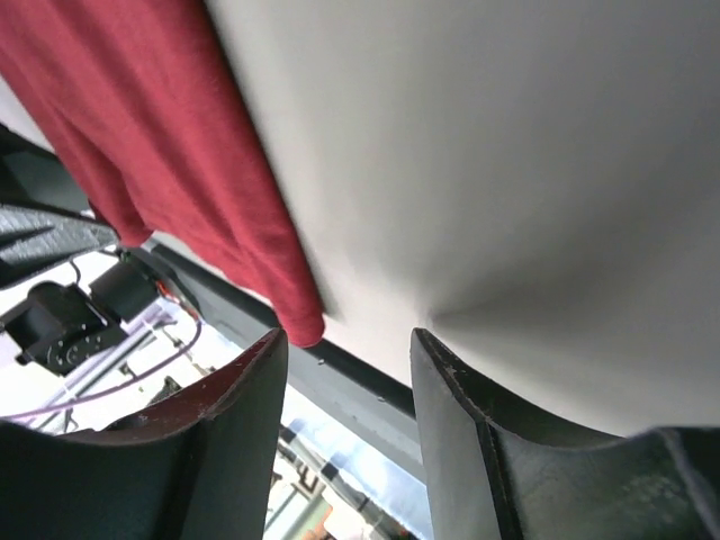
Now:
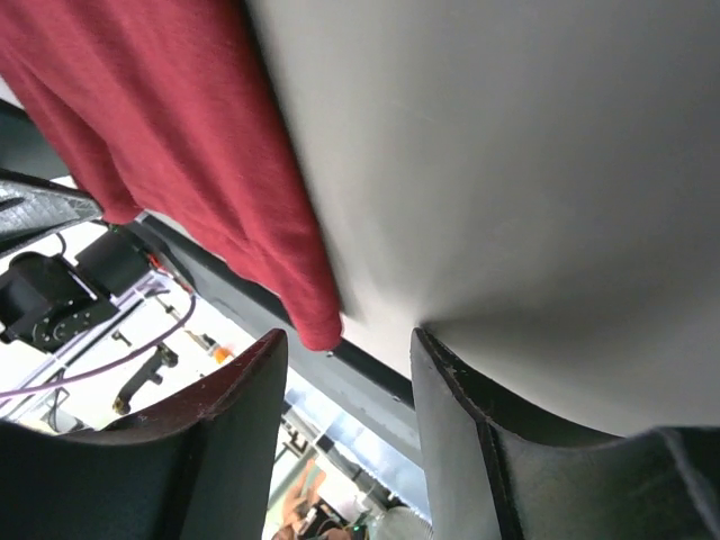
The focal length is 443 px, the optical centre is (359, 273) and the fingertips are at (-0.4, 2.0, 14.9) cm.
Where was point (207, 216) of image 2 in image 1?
[206, 231]
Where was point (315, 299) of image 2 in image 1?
[297, 295]
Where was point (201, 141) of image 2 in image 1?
[198, 161]
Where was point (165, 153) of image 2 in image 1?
[169, 175]
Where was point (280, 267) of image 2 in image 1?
[265, 267]
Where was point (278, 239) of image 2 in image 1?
[261, 240]
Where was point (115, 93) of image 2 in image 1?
[129, 127]
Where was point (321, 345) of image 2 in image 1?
[304, 341]
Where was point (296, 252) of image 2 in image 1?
[277, 251]
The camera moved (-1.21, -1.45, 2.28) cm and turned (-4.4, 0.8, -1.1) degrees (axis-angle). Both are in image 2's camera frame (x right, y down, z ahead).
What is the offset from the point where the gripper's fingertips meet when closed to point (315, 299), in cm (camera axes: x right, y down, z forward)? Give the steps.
Match in image 1: (297, 295)
Lens distortion: small
With the camera's turn undone = (297, 295) rotated by (4.4, -0.8, 1.1) degrees = (291, 260)
Disparity in y = 260 - 299 = -39 px
Pixels from centre = 260 - 273 = -13 px
Depth = (focal length * move down - pixels from centre * move ahead) / disparity = (443 * (-1.45) - (-13) * 2.28) / (-39) = (-642.35 - (-29.64)) / (-39) = -612.71 / (-39) = 15.7 cm
Right of the camera = (x - centre x) * depth / focal length = (315 - 359) * 15.7 / 443 = -1.6 cm
Down from the camera = (y - centre y) * depth / focal length = (299 - 273) * 15.7 / 443 = 0.9 cm
Offset = (right, down, depth) - fingertips = (-1.6, 0.9, 15.7) - (-0.4, 2.0, 14.9) = (-1.2, -1.1, 0.8) cm
Between the fingers? maybe
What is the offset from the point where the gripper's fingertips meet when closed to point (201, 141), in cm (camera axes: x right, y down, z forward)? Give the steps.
Match in image 1: (198, 161)
Lens distortion: small
With the camera's turn undone = (198, 161) rotated by (4.4, -0.8, 1.1) degrees = (190, 120)
Disparity in y = 120 - 141 = -21 px
Pixels from centre = 120 - 273 = -153 px
Depth = (focal length * move down - pixels from centre * move ahead) / disparity = (443 * (-1.45) - (-153) * 2.28) / (-21) = (-642.35 - (-348.84)) / (-21) = -293.51 / (-21) = 14.0 cm
Right of the camera = (x - centre x) * depth / focal length = (201 - 359) * 14.0 / 443 = -5.0 cm
Down from the camera = (y - centre y) * depth / focal length = (141 - 273) * 14.0 / 443 = -4.2 cm
Offset = (right, down, depth) - fingertips = (-5.0, -4.2, 14.0) - (-0.4, 2.0, 14.9) = (-4.6, -6.2, -0.9) cm
Between the fingers? no
